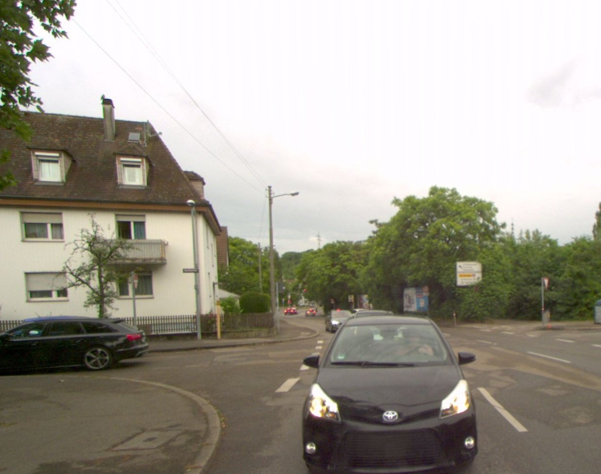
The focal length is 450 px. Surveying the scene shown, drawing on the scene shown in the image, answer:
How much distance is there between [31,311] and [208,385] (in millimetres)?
17528

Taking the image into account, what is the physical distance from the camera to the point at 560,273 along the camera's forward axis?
3709cm

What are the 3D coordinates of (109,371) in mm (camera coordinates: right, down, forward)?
(-5255, 3936, 14192)

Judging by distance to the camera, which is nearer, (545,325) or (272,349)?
(272,349)

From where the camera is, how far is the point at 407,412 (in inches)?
145

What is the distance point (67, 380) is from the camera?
12899 millimetres

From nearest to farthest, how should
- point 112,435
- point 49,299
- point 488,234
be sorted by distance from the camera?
point 112,435
point 49,299
point 488,234

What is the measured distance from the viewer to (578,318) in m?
31.8

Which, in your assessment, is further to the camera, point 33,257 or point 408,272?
point 408,272

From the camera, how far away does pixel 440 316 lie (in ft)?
123

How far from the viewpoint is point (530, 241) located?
48254 mm

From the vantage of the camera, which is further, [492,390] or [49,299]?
[49,299]

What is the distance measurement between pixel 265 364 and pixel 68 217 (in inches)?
621

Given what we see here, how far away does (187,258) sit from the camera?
84.9 ft

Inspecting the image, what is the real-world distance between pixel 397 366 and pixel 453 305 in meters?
32.3

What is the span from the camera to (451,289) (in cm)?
3662

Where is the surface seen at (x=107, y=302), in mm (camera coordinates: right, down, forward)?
(-8297, 3172, 22945)

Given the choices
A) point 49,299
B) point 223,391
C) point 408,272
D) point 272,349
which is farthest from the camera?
point 408,272

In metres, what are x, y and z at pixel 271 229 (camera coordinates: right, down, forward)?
(-1.59, -0.40, 33.25)

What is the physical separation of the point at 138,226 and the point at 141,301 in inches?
151

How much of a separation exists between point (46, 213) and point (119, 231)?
9.81ft

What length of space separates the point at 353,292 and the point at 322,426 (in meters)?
71.1

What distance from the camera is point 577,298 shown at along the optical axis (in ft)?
105
